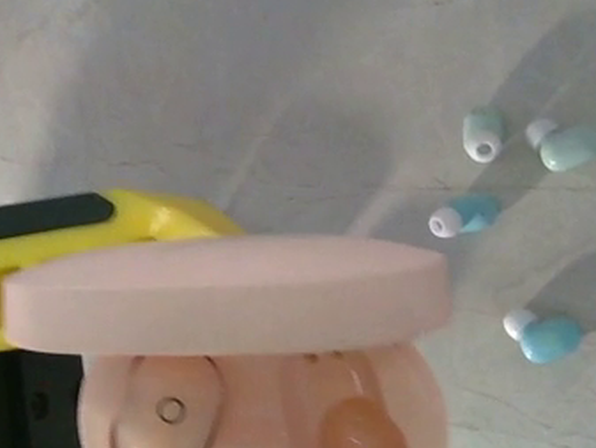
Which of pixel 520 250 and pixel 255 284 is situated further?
pixel 520 250

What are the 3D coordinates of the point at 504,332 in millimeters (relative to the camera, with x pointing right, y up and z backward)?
(83, -44, -292)

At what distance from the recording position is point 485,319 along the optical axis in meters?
0.296

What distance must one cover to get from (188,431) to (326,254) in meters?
0.043

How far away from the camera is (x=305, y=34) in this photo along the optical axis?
1.128 ft

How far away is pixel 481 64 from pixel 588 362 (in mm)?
126

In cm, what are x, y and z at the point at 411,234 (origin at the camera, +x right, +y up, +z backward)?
(4.9, -0.5, -31.3)

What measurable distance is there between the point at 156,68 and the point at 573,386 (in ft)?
0.867

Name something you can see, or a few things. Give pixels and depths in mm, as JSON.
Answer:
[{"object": "lid", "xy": [227, 296], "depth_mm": 73}]

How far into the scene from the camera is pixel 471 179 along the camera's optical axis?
0.302 meters

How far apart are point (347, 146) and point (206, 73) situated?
95 mm

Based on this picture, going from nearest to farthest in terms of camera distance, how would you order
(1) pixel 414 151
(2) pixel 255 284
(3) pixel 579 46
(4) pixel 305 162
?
(2) pixel 255 284
(3) pixel 579 46
(1) pixel 414 151
(4) pixel 305 162

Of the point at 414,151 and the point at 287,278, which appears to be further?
the point at 414,151

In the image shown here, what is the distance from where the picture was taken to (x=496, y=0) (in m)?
0.300

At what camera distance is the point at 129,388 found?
4.43 inches

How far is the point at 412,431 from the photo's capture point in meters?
0.105

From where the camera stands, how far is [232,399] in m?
0.108

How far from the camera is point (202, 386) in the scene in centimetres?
11.0
